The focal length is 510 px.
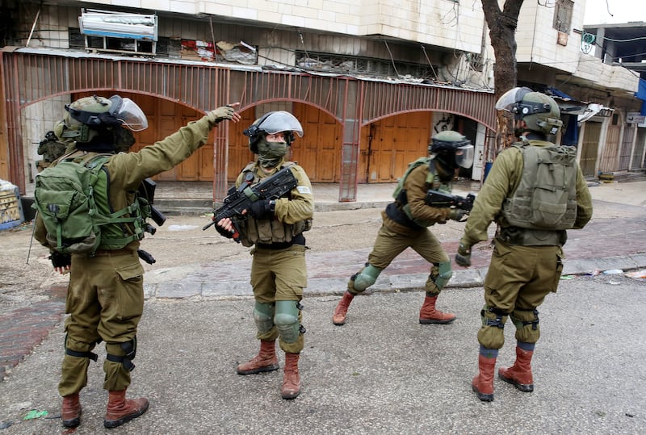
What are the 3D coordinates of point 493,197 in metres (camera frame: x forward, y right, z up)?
(3.19, 1.07, 0.13)

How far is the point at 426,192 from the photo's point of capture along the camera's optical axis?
12.6 ft

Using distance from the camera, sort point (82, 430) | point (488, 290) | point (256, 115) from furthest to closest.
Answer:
1. point (256, 115)
2. point (488, 290)
3. point (82, 430)

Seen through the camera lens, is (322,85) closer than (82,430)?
No

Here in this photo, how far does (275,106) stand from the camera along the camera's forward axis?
488 inches

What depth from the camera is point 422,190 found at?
3.85 metres

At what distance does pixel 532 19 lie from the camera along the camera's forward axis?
14.6 metres

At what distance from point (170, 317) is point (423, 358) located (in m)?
2.20

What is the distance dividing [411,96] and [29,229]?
8203mm

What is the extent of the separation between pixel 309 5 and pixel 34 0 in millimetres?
5528

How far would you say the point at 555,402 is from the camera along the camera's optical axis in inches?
127

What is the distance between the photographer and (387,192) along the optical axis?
13188 mm

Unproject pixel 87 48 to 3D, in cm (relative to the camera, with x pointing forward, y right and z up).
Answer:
(973, -451, 325)

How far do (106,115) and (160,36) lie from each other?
8.84 m

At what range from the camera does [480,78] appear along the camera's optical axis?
14125 mm

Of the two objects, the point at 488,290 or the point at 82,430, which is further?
the point at 488,290

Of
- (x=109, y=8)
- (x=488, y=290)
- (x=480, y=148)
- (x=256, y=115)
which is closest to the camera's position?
(x=488, y=290)

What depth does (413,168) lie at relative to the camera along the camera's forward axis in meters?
3.95

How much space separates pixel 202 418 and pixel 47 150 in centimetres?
453

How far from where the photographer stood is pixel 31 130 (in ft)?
33.4

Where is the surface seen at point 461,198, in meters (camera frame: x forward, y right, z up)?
(3.58, 0.98, 0.14)

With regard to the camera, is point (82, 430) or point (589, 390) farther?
point (589, 390)

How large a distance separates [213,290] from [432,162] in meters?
2.55
